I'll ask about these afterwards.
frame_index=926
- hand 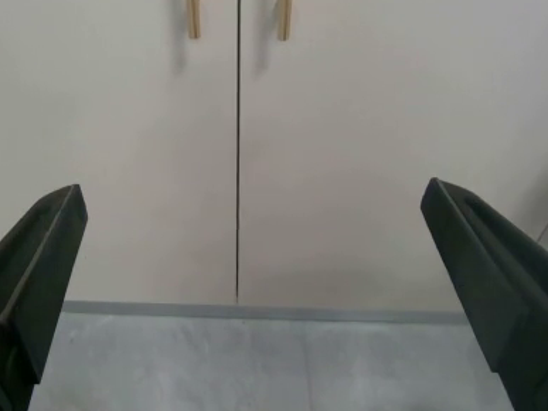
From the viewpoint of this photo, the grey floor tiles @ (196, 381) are 71 cm away.
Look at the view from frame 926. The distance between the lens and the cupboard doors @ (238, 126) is 50 cm.
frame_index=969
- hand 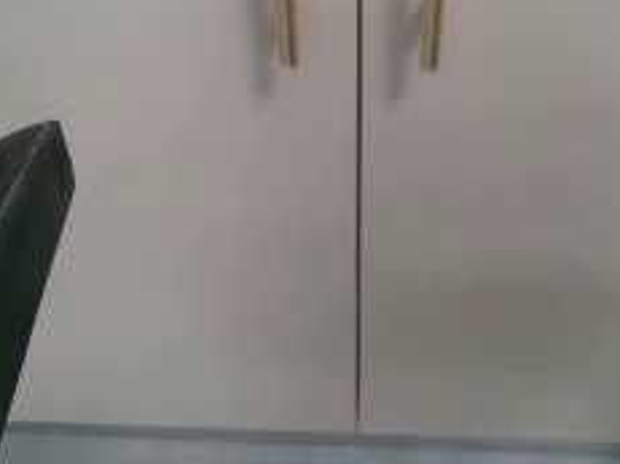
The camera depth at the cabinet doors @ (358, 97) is 53 cm.
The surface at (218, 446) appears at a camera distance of 91 cm.
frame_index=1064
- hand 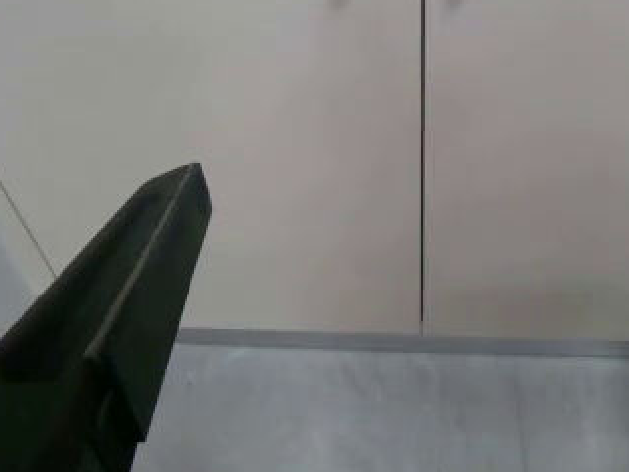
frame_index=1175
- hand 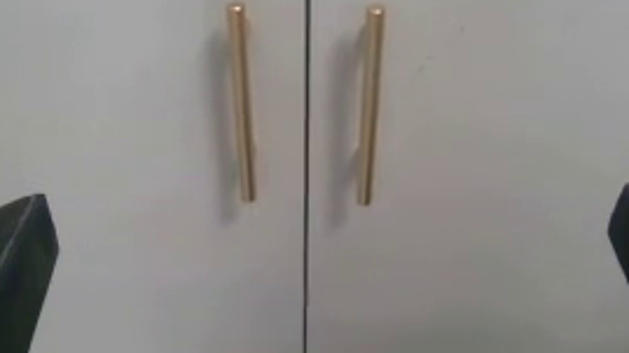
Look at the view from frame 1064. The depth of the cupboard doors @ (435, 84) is 48 cm.
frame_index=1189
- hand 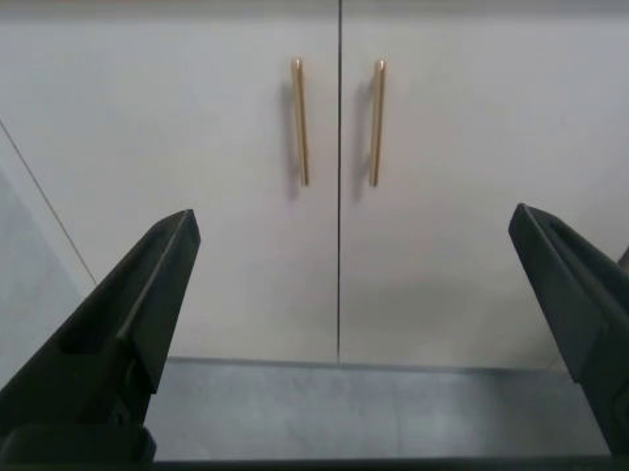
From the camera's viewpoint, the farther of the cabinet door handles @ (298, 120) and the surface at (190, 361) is the surface at (190, 361).
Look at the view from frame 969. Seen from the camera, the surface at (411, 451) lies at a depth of 90 cm.
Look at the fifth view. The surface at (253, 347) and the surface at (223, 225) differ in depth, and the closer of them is the surface at (223, 225).
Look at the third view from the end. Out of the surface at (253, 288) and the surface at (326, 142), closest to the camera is the surface at (326, 142).
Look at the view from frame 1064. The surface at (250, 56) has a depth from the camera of 48 cm.
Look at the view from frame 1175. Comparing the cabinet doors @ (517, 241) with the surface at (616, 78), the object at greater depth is the cabinet doors @ (517, 241).
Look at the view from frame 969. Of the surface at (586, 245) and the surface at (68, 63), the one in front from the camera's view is the surface at (68, 63).
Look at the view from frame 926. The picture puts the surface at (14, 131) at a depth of 48 cm.
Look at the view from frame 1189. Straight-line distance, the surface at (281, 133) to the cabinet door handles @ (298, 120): 5 cm.
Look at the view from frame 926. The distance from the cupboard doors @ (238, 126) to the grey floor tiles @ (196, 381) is 43 cm.
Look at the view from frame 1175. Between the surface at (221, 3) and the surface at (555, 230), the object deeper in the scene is the surface at (555, 230).
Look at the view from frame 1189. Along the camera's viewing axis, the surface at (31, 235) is 59 cm out.
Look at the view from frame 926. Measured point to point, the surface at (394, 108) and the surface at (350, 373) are 45 cm apart.
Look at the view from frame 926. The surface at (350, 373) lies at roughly 75 cm from the camera.
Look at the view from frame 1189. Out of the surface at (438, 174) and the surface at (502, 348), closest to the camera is the surface at (438, 174).
